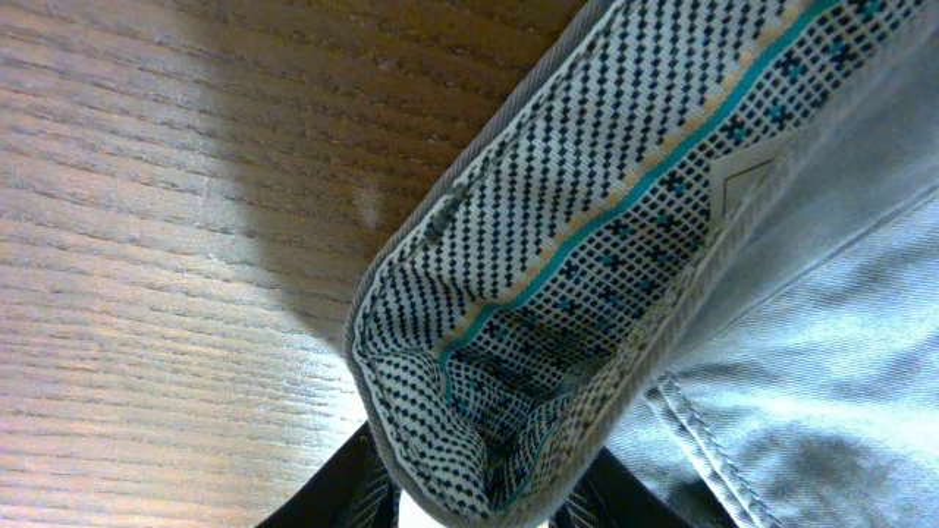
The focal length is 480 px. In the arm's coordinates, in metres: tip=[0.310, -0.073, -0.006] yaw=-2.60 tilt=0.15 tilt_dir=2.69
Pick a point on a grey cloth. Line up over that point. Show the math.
Grey cloth: pixel (790, 398)
Going straight down, the gripper lands at: (467, 426)
Offset right in the picture ≈ 0.063 m
Offset up in the picture ≈ 0.009 m
Picture right, in the arm's axes = (cos(yaw), sin(yaw)) = (cos(-2.60), sin(-2.60)) = (-0.857, -0.516)
Picture up, in the arm's axes = (-sin(yaw), cos(yaw)) = (0.516, -0.857)
Move = offset right × picture right + offset up × picture up = 0.063 × (-0.857, -0.516) + 0.009 × (0.516, -0.857) = (-0.049, -0.040) m
Goal = tip + move = (0.310, -0.073) + (-0.049, -0.040) = (0.261, -0.113) m
Length of the move = √((-0.049)² + (-0.040)²) = 0.063 m
Lined up before the move (within 0.02 m)? 0.063 ≥ 0.02, so no
